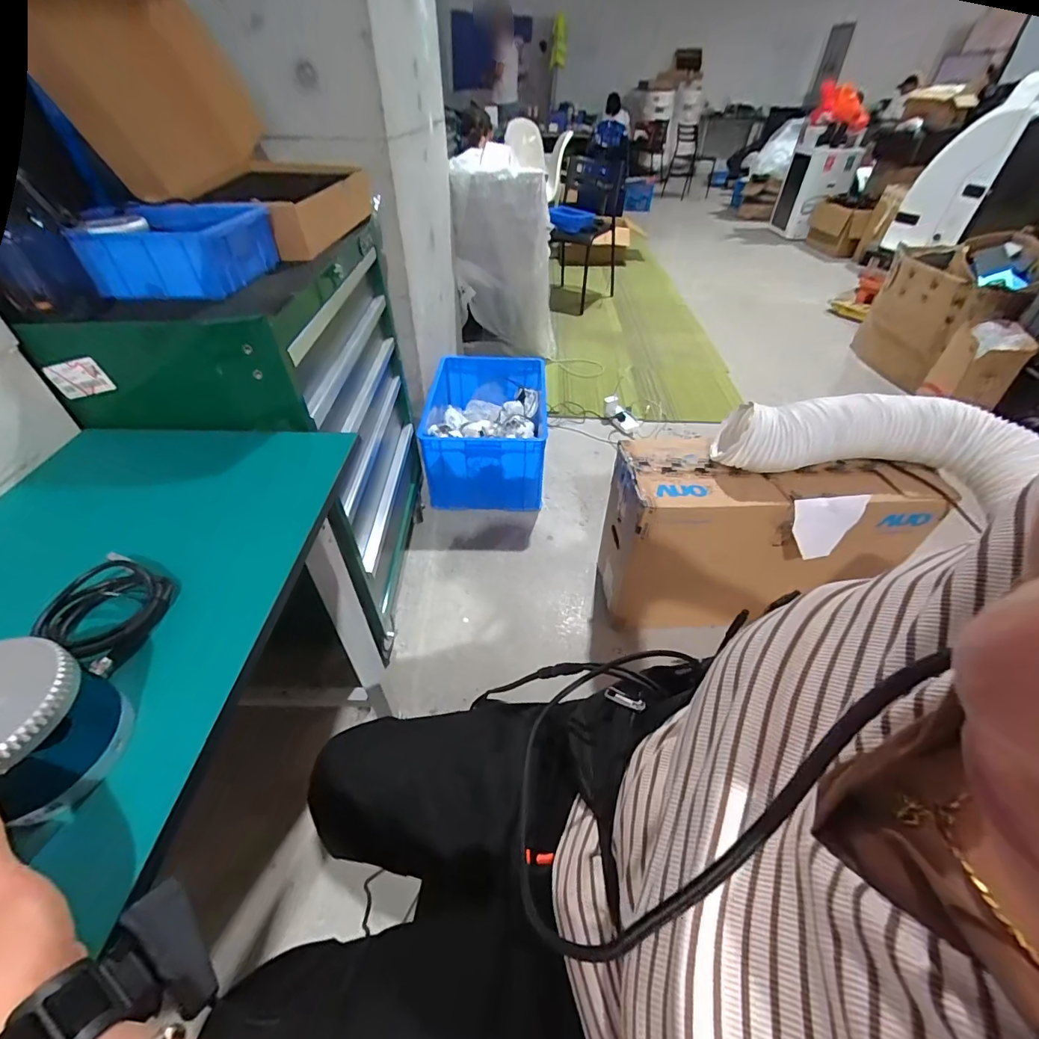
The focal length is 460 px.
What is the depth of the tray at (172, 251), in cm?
67.0
